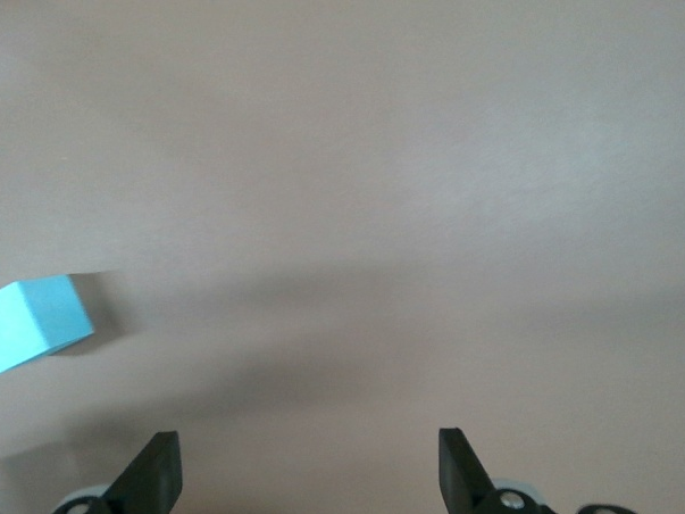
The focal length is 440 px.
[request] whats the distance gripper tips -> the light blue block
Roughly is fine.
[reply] around 12in
